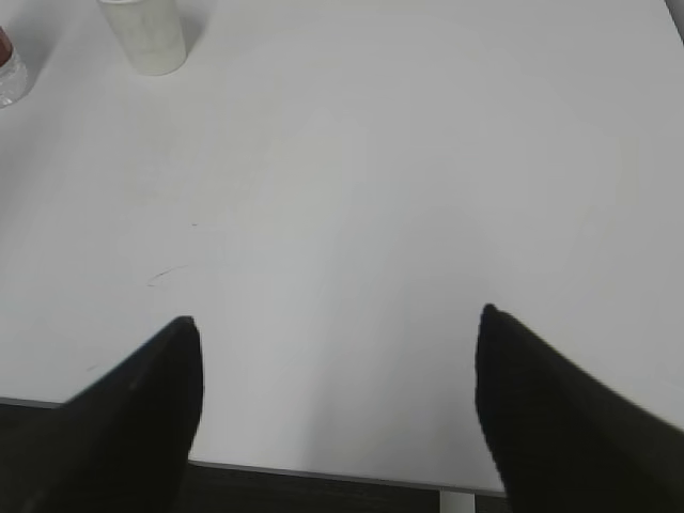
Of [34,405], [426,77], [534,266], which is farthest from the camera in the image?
[426,77]

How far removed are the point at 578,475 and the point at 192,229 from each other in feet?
1.19

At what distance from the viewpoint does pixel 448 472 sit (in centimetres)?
30.9

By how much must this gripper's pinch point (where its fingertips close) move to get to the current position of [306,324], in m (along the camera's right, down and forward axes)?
(-0.025, 0.035, 0.240)

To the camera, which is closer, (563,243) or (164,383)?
(164,383)

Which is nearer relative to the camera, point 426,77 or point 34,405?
point 34,405

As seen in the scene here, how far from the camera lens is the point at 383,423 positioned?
324mm

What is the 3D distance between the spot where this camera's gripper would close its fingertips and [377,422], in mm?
223

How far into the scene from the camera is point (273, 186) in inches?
16.87

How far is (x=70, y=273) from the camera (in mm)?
383

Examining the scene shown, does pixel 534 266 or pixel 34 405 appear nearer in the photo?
pixel 34 405

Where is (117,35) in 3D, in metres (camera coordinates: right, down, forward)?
(-0.198, -0.175, 0.460)

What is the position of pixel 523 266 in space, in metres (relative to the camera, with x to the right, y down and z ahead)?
(0.131, 0.022, 0.386)

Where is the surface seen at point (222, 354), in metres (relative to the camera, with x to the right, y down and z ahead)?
(-0.081, 0.078, 0.349)

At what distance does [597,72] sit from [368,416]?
15.56 inches

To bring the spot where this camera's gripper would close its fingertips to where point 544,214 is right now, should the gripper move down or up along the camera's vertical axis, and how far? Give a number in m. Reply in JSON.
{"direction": "up", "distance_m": 0.043}

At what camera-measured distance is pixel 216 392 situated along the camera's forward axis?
335 mm

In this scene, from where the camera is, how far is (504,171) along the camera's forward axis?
43.7cm

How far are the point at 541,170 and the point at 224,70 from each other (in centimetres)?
30.7

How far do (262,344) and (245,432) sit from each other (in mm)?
56

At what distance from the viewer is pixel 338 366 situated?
344 millimetres

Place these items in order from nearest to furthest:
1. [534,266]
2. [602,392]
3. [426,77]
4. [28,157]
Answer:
[602,392], [534,266], [28,157], [426,77]

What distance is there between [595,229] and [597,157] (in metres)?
0.08

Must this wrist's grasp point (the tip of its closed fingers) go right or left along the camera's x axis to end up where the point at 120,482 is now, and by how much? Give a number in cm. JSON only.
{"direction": "left", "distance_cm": 3.2}

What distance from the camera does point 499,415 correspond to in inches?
4.22

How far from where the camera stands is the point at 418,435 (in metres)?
0.32
